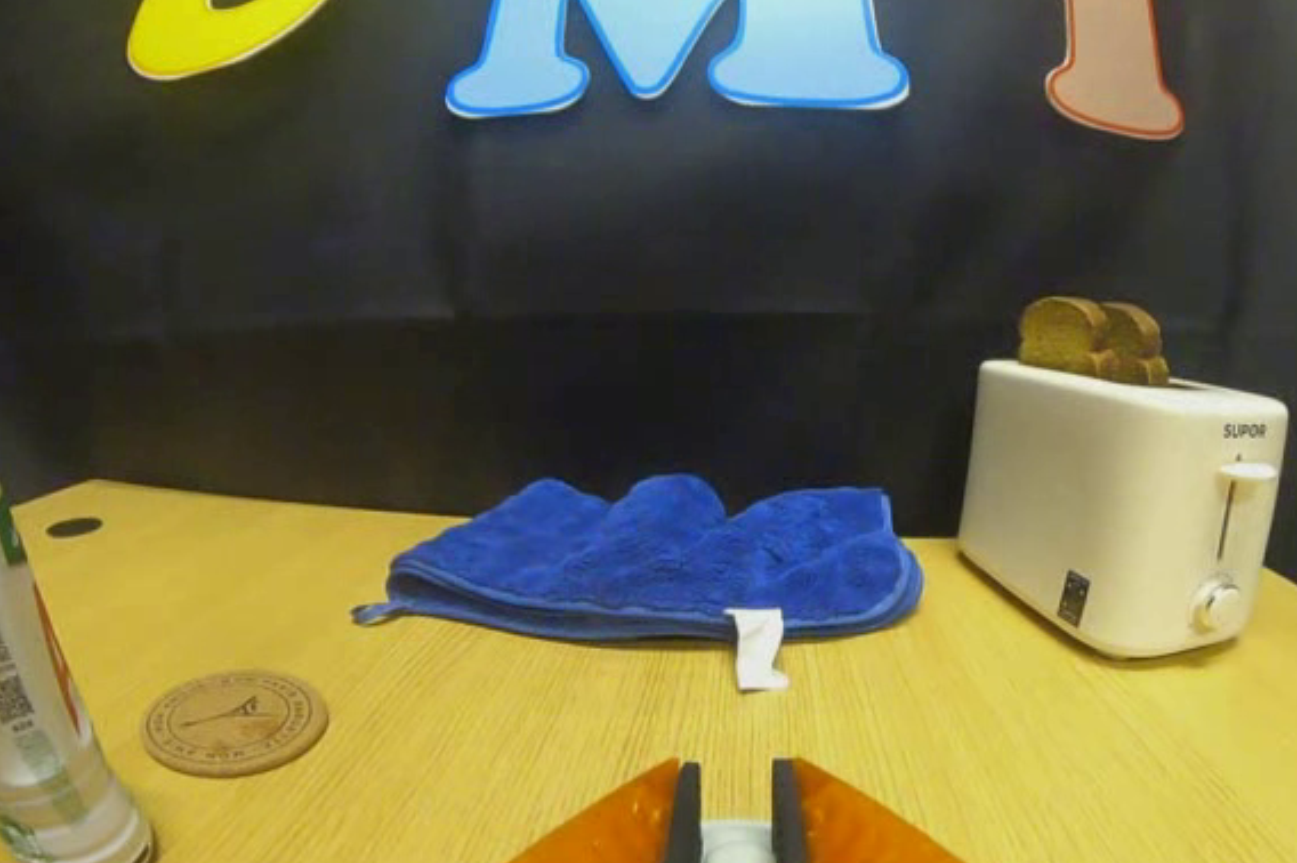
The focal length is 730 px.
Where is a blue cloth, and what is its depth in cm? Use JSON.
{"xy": [574, 569], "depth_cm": 37.6}
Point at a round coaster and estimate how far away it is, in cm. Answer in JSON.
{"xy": [227, 722], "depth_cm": 23.5}
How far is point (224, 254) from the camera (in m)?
0.560
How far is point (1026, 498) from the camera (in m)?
0.429
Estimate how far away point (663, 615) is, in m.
0.348
